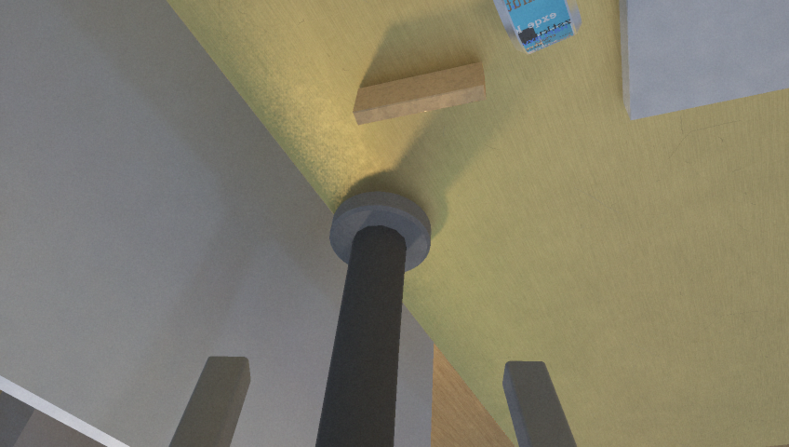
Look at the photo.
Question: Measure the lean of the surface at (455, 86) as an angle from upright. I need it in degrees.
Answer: 1

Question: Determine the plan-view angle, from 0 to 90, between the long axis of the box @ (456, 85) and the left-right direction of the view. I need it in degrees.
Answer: 16

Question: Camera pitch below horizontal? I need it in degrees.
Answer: 45

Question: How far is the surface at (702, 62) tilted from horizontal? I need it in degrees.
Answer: 0

